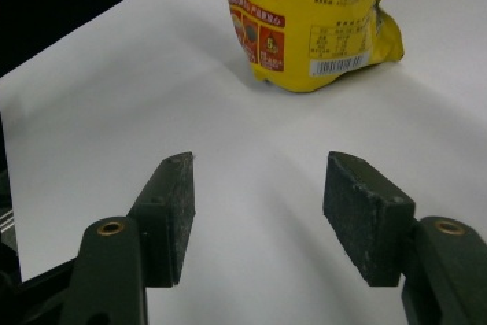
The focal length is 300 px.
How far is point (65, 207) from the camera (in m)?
0.201
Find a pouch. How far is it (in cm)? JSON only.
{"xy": [317, 37], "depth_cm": 15.1}
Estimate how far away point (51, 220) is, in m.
0.199
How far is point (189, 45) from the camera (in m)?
0.262
